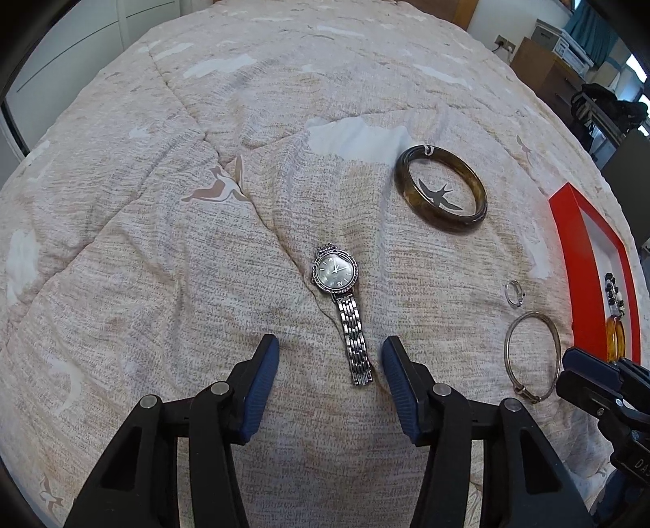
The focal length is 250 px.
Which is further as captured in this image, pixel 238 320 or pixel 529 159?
pixel 529 159

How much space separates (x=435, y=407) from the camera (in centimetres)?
6.9

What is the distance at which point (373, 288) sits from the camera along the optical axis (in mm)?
127

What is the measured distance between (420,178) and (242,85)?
0.203 m

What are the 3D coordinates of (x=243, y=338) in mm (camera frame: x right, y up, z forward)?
(-42, -29, 111)

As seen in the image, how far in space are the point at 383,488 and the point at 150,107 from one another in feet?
1.227

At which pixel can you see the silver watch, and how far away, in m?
(340, 303), 0.124 m

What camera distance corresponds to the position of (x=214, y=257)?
120 millimetres

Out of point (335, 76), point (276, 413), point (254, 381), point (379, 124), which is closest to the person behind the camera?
point (254, 381)

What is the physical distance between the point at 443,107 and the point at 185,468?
39.0cm

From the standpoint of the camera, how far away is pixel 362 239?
13.6 centimetres

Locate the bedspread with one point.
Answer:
(162, 243)

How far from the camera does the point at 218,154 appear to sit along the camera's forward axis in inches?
5.78

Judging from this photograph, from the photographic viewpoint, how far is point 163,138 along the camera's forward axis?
147mm

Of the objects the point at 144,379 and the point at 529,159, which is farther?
the point at 529,159

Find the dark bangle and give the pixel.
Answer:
(441,189)

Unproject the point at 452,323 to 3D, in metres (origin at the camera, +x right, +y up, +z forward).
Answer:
(0.068, -0.026, 0.127)

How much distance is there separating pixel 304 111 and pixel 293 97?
29mm

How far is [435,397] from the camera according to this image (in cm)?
7.1

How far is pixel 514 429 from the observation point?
50 millimetres
